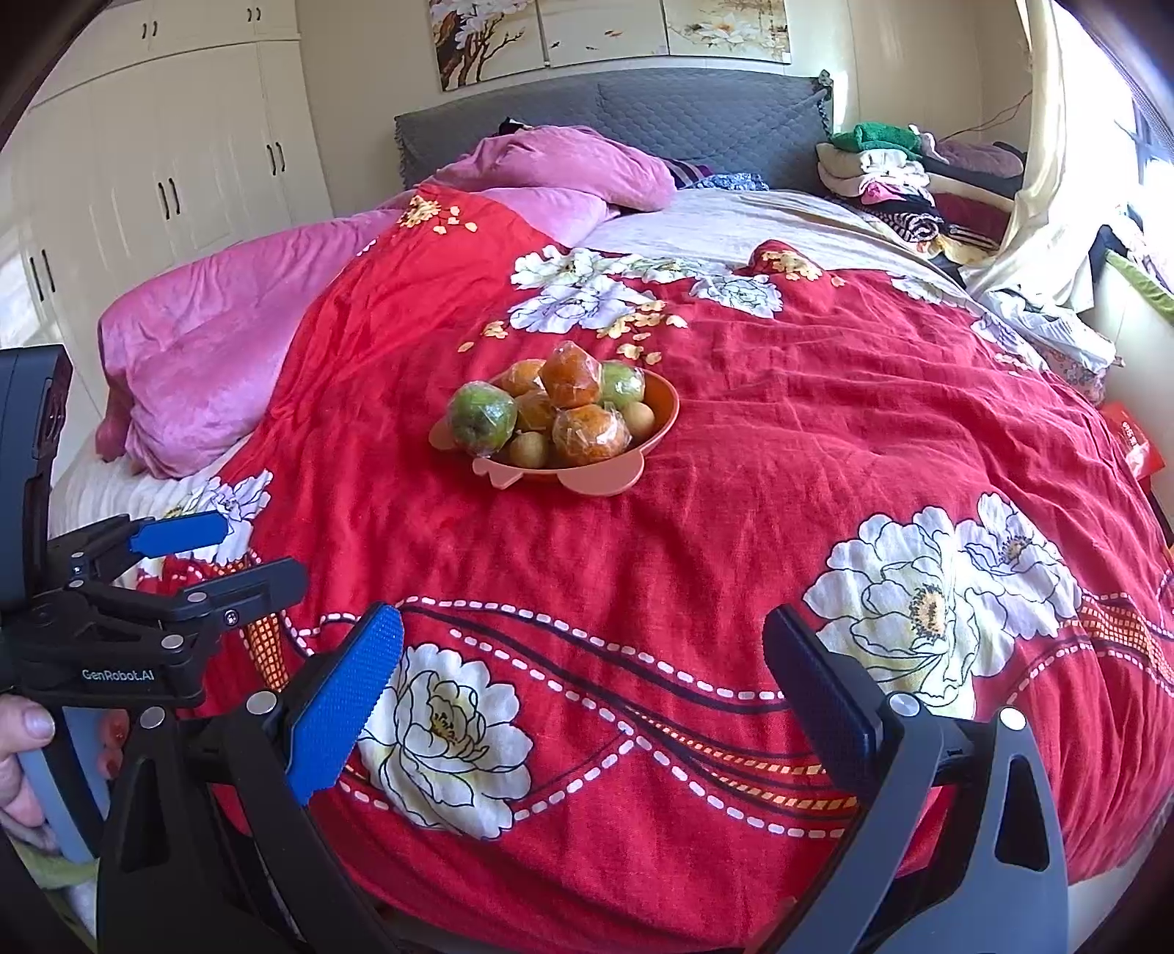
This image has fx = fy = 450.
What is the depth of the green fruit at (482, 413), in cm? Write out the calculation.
Real size ≈ 4.3 cm
Endpoints: (465, 449), (496, 387)
Size in pixels = sqrt((496 - 465)^2 + (449 - 387)^2) = 69 px
Distance = focal length * real size / size in pixels = 450 * 4.3 / 69 = 28.0 cm
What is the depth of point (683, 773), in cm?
14.2
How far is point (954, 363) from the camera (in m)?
0.303
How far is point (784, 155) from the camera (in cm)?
143.3
